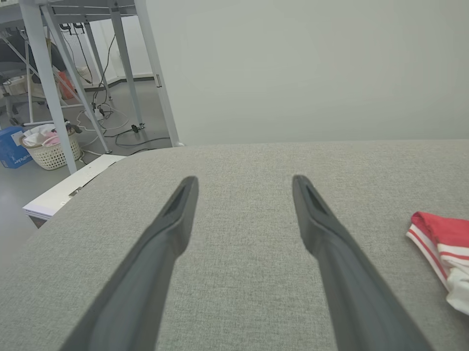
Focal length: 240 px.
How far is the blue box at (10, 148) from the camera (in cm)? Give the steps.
True size ≈ 22.5 cm
Edges: (3, 129), (18, 166)
Size in pixels = √((18 - 3)² + (166 - 129)²) = 40 px
Distance from the camera = focal length · true size / size in pixels = 240 · 22.5 / 40 = 135.0 cm
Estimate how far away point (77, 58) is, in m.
2.313
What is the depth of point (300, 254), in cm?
23.3
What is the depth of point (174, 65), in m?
0.644
